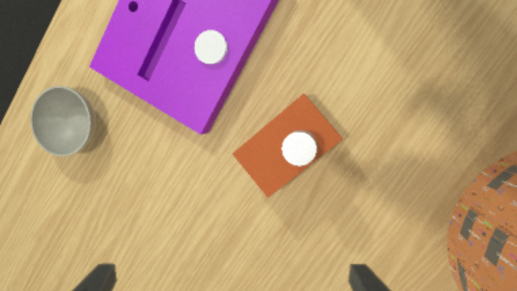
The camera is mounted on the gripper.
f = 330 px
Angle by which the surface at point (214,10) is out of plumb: 90 degrees
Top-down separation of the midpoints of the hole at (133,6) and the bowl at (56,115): 7.5 inches
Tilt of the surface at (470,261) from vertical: 1 degree
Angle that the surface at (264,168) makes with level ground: 0 degrees
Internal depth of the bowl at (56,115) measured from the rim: 1.6 inches
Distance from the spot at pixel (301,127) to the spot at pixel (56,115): 14.7 inches
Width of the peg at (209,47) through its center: 1.6 inches
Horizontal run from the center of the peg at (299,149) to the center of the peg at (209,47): 6.5 inches
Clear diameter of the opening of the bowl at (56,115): 3.7 inches
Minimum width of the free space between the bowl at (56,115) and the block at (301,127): 8.2 inches
